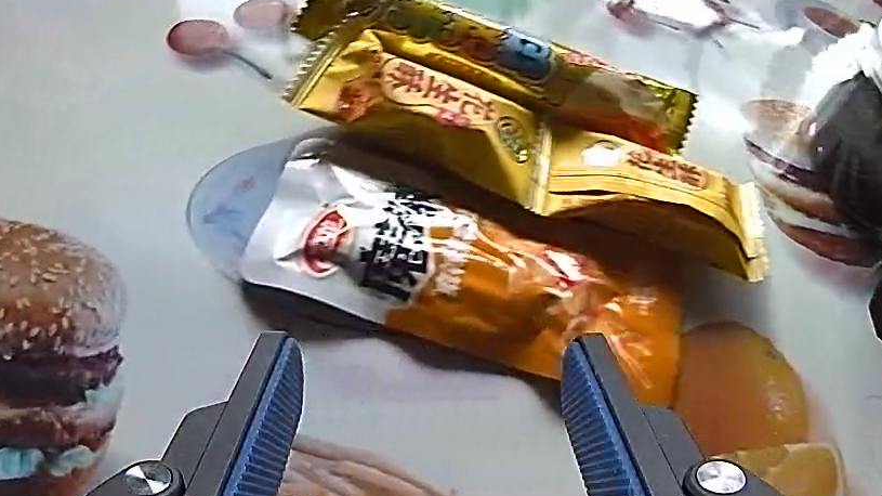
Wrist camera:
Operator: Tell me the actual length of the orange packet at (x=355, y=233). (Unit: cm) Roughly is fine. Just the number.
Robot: 12
